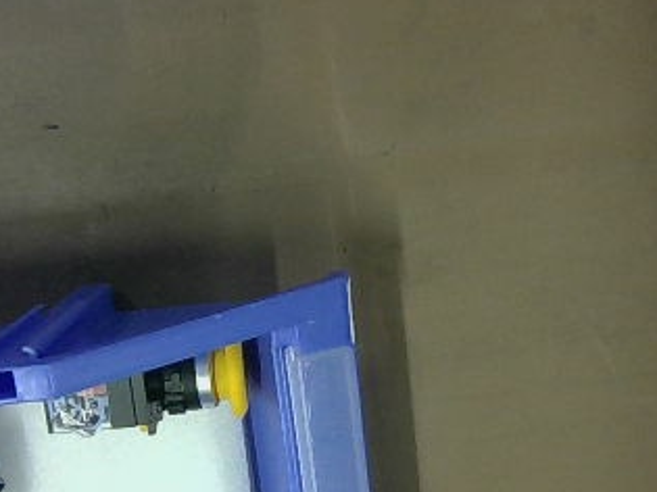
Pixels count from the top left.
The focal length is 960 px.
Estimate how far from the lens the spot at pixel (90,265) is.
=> 42.3 cm
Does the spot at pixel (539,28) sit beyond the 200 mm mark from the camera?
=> Yes
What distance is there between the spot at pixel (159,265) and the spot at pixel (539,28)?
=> 19.0 cm
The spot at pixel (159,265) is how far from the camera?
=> 42.3 cm
